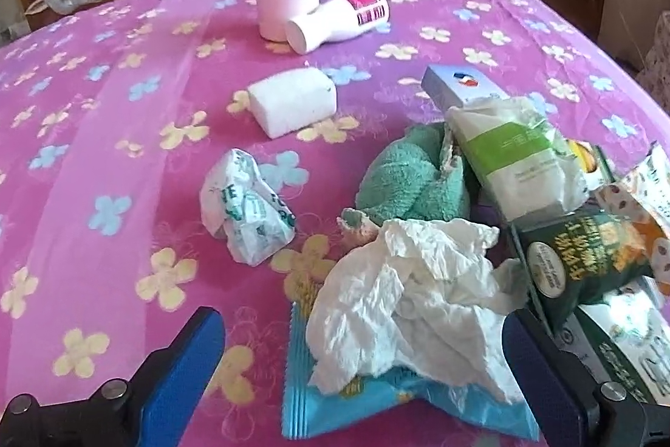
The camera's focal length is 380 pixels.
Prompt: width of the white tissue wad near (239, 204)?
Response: 1.7 inches

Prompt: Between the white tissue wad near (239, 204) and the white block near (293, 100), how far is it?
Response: 4.0 inches

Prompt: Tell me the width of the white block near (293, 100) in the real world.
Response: 2.4 inches

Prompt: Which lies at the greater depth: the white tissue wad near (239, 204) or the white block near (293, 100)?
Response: the white block

